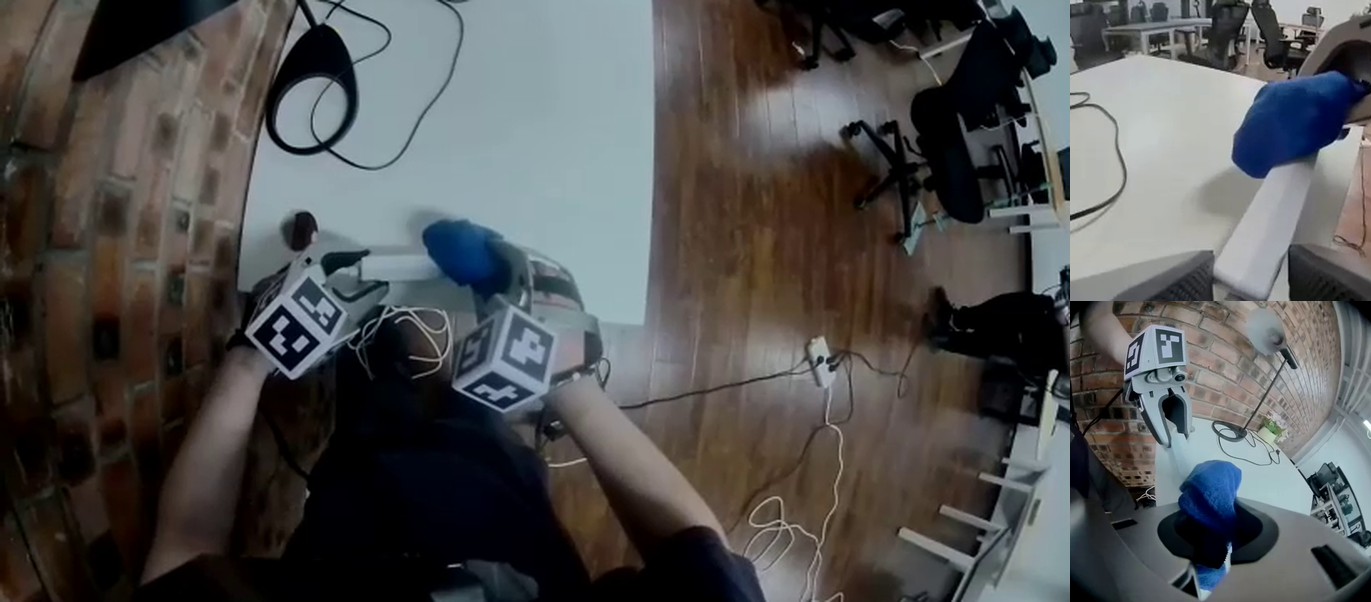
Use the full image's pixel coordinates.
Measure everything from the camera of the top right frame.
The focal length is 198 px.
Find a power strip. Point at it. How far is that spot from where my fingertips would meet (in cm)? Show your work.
Where the fingertips would meet: at (1263, 241), depth: about 11.0 cm
Power strip: at (1266, 216), depth: about 11.1 cm
Forward = object depth - fingertip depth = 11.1 - 11.0 = 0.1 cm
Right of the fingertips: about 0.2 cm
Down from the fingertips: about -1.5 cm
Total distance = sqrt(forward^2 + right^2 + down^2) = sqrt(0.1^2 + 0.2^2 + (-1.5)^2) = 1.5 cm
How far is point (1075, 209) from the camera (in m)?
0.15
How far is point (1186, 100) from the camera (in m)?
0.36
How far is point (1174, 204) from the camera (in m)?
0.18
